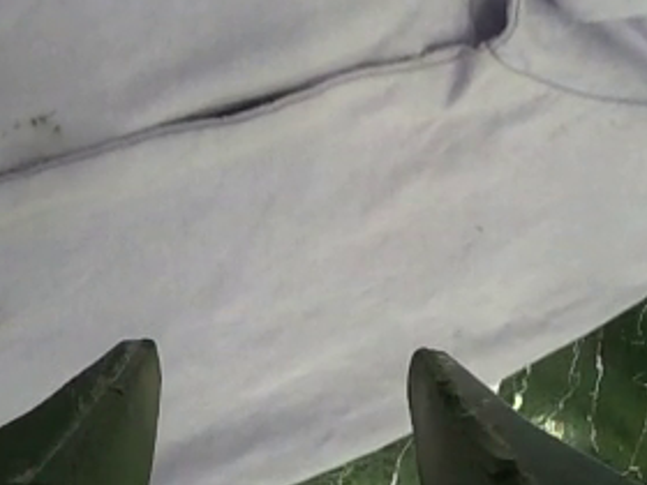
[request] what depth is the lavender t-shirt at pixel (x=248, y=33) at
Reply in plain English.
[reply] The depth is 238 mm.
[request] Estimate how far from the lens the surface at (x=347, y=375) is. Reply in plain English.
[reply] Somewhere near 288 mm.
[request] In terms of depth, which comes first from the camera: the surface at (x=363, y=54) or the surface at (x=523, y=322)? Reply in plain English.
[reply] The surface at (x=363, y=54) is closer to the camera.
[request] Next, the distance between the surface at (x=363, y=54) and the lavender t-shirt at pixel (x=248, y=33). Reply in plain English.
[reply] Close to 38 mm.
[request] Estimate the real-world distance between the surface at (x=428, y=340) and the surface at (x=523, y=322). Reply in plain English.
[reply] Roughly 41 mm.
